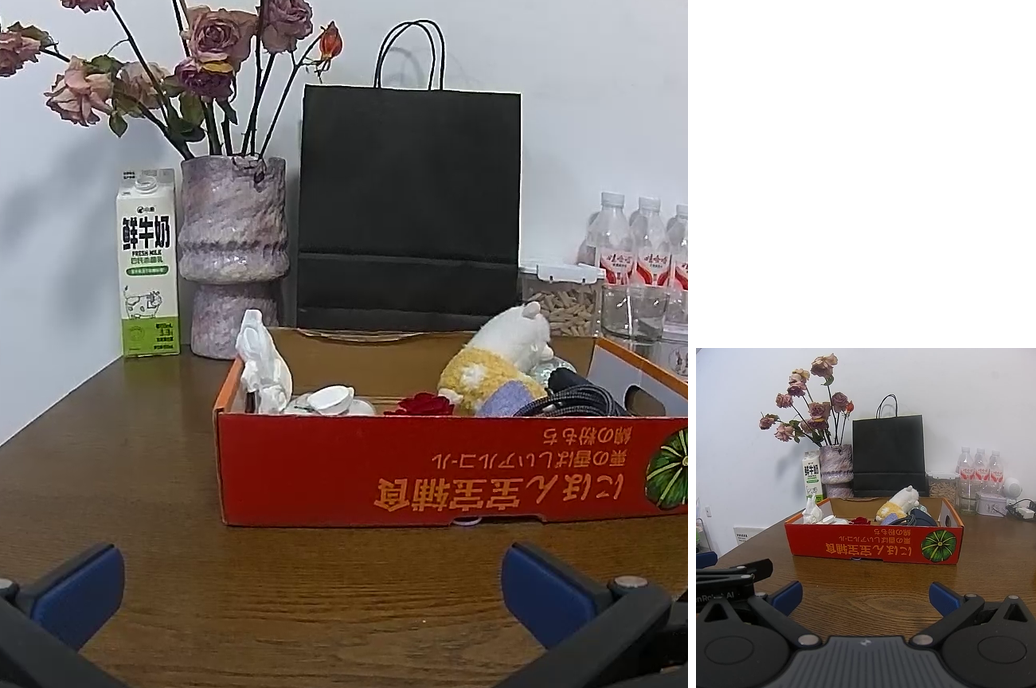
| nearer the camera, the plush toy at (494, 362) or the black paper bag at (407, 203) | the plush toy |
| nearer the camera, the red cardboard box at (463, 477) or the milk carton at (149, 263) | the red cardboard box |
| nearer the camera, pixel (664, 440) or pixel (16, 240) | pixel (664, 440) |
